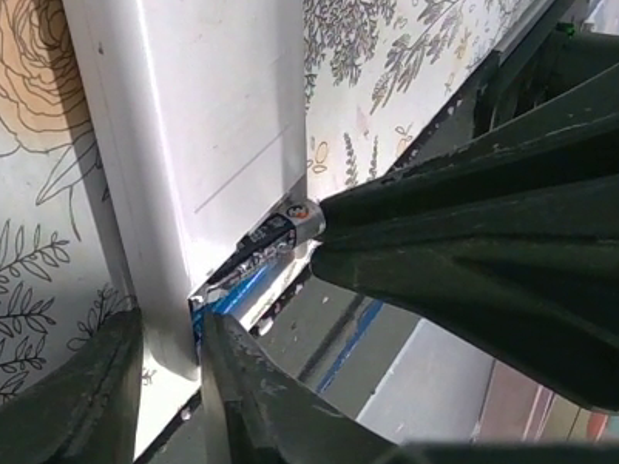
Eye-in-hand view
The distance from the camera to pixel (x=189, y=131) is 118 millimeters.
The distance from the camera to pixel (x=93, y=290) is 134 millimeters.
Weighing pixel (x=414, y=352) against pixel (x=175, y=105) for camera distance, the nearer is pixel (x=175, y=105).
